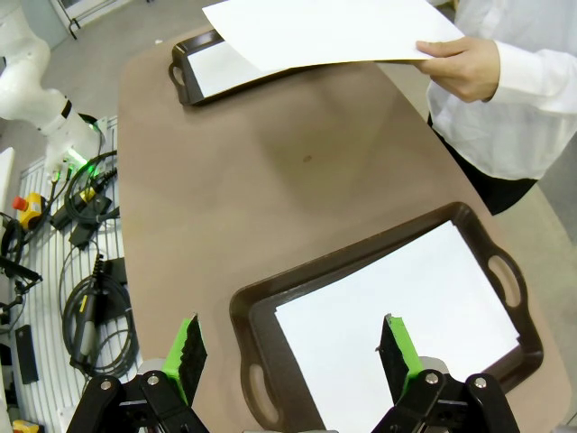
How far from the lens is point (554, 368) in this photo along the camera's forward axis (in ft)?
1.124

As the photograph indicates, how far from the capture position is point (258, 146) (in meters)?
0.578

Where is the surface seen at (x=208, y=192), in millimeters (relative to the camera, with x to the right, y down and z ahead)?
(-141, -57, 549)

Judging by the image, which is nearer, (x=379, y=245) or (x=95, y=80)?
(x=379, y=245)

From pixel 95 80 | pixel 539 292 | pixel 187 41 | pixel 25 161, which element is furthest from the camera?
pixel 95 80

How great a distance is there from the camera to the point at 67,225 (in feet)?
2.404

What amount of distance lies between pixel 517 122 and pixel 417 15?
290 millimetres

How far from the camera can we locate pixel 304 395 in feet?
1.269

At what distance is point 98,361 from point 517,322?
78.9cm

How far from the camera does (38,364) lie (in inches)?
22.88

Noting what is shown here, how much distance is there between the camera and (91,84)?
7.432ft

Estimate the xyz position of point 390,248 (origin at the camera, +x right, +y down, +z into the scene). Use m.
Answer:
(0.146, 0.034, 0.458)

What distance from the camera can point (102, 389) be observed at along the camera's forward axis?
0.086 metres

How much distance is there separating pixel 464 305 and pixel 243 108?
53.6 cm

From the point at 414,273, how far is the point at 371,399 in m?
0.184

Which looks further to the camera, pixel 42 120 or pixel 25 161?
pixel 25 161

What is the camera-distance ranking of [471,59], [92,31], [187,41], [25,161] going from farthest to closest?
[92,31], [25,161], [187,41], [471,59]

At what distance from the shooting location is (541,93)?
0.995ft

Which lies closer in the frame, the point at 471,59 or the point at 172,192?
the point at 471,59

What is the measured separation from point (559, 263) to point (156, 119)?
179.7cm

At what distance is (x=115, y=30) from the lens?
268.9 centimetres

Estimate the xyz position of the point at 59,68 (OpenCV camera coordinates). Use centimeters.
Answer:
(-249.1, -170.1, 259.0)

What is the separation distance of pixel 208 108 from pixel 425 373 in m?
0.656
